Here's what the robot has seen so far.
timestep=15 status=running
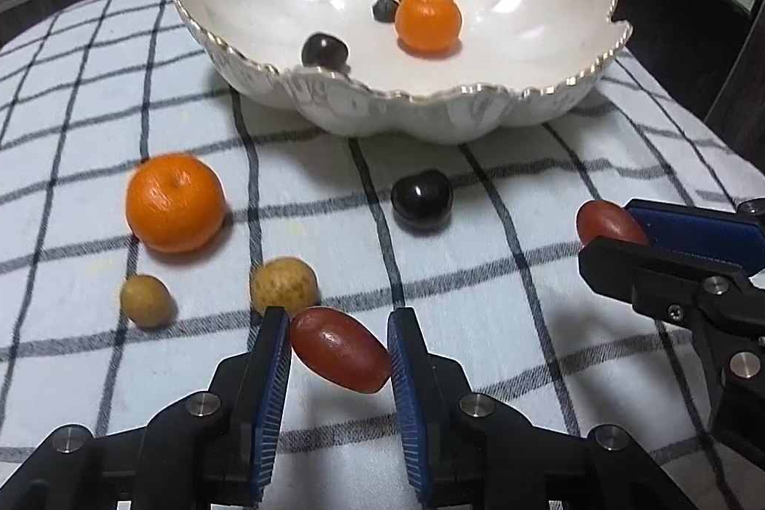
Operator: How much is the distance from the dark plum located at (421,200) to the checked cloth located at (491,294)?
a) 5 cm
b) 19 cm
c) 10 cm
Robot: a)
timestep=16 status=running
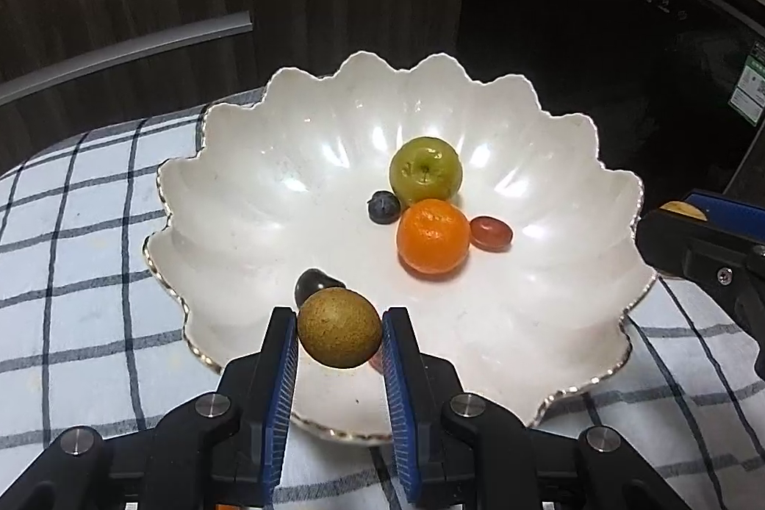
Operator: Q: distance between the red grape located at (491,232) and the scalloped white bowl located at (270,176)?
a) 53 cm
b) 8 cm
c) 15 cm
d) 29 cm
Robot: c)
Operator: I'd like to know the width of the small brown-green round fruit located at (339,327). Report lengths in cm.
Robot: 2 cm.
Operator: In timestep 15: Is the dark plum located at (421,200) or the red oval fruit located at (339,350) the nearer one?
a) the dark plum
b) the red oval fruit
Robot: b)
